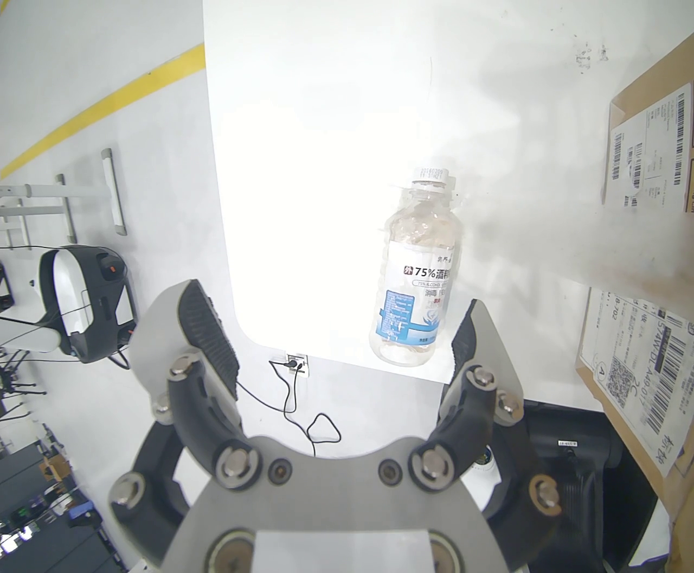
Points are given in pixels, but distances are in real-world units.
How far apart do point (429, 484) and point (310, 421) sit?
129.3 cm

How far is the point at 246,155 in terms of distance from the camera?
0.325m

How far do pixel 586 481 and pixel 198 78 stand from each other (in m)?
1.866

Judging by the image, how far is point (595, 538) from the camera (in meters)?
0.505

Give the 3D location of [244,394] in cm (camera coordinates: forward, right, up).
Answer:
(134.7, -49.4, -56.0)

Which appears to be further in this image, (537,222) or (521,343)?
(521,343)

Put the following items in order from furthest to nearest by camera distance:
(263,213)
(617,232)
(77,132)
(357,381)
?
(77,132) → (357,381) → (263,213) → (617,232)

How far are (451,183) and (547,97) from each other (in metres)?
0.098

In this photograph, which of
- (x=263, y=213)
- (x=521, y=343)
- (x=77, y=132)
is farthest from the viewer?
(x=77, y=132)

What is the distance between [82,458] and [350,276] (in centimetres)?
458.3

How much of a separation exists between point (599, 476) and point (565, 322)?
2.149ft

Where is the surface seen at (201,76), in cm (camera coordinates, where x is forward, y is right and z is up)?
(103.6, -57.9, 89.4)

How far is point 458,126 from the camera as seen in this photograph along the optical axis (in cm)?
22.9

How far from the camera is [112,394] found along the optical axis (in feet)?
6.727

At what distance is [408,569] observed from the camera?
0.041 meters

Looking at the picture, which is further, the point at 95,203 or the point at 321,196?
the point at 95,203

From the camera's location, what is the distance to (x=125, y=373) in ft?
6.133

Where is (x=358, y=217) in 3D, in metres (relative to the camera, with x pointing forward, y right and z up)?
(0.288, 0.022, 0.078)

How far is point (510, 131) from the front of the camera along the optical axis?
0.703ft

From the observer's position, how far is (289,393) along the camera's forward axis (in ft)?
3.969

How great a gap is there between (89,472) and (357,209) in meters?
4.709

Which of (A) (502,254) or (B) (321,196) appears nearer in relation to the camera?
(A) (502,254)

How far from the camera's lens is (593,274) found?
0.705 feet
